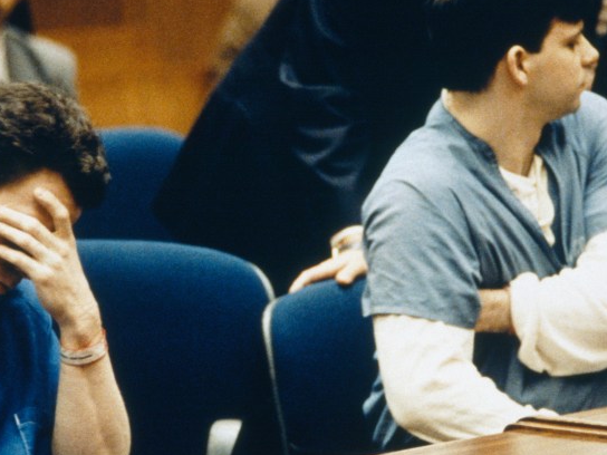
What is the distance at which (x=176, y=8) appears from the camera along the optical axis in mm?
10847

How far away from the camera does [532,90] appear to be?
415cm

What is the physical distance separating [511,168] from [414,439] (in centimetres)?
44

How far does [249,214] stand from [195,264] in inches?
39.2

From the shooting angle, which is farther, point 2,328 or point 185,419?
point 185,419

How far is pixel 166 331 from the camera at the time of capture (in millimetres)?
4559

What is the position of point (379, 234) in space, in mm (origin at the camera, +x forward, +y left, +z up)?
(3995, -103, -10)

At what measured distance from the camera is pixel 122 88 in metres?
10.6

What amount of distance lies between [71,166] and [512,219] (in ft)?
3.17

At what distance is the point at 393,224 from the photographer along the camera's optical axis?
3.99 m

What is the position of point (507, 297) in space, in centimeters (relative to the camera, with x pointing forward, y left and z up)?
(406, -28, -10)

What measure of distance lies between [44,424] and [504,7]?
102 cm

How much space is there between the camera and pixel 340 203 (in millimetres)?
5209

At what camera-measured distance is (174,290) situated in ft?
14.9

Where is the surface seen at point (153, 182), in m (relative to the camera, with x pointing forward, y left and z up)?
(6.23, 0.32, 0.09)

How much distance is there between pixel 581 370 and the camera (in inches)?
162

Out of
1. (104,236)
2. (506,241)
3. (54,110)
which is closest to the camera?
(54,110)

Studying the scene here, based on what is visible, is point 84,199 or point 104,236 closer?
point 84,199

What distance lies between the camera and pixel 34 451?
11.3 ft

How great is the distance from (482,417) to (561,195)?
0.55 metres

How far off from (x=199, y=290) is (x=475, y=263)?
0.63m

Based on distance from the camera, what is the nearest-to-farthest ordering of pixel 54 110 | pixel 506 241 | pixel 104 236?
pixel 54 110 < pixel 506 241 < pixel 104 236
